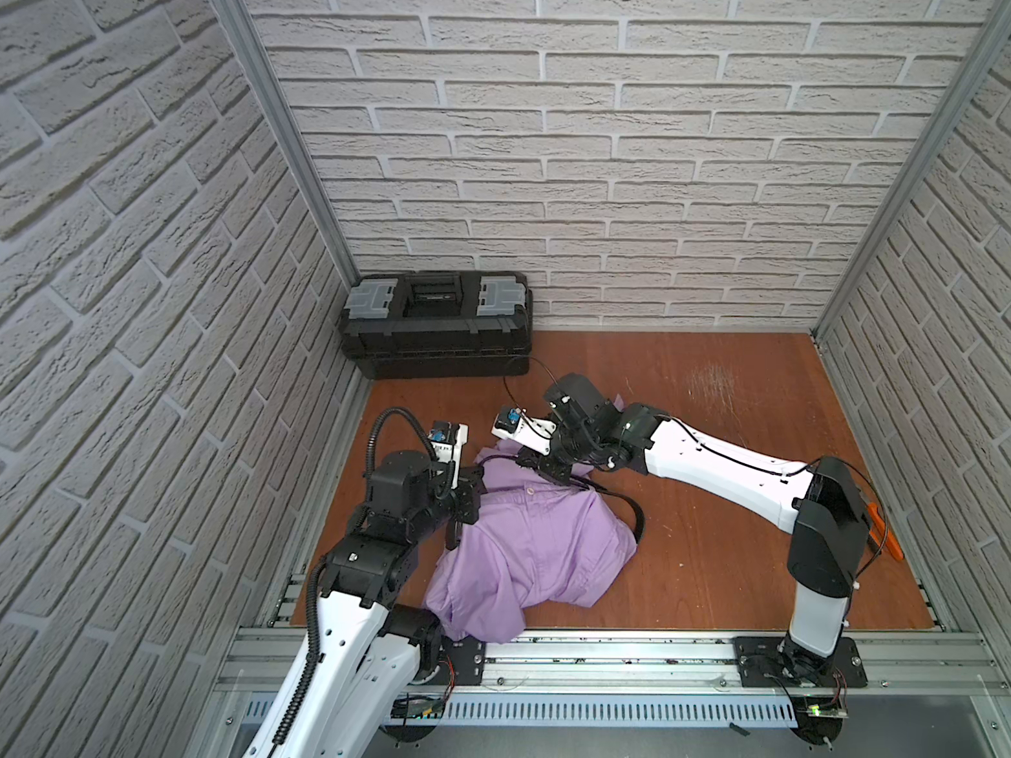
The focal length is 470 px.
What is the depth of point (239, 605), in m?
0.78
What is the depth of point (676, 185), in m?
0.97
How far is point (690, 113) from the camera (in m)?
0.86
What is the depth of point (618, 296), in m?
1.20
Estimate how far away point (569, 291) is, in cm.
118.1
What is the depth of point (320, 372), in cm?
102.0
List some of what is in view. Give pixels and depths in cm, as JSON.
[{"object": "black plastic toolbox", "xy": [394, 325], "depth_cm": 99.5}]
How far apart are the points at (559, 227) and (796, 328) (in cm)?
70.4
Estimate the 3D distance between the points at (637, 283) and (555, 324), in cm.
24.7
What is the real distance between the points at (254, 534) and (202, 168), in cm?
59.3
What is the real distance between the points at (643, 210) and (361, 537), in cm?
82.1
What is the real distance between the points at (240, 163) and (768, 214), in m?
1.00
